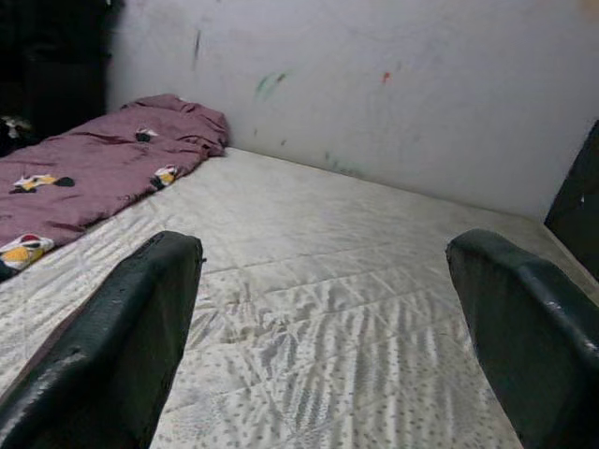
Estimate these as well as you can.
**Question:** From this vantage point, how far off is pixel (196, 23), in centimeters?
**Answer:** 135.0 cm.

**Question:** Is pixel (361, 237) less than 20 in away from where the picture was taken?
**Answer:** No.

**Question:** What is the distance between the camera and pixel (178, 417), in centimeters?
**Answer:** 47.0 cm.

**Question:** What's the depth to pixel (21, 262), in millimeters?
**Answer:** 657 mm.

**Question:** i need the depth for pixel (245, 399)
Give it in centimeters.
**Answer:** 50.9 cm.

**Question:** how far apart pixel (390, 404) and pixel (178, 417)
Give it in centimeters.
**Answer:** 29.0 cm.

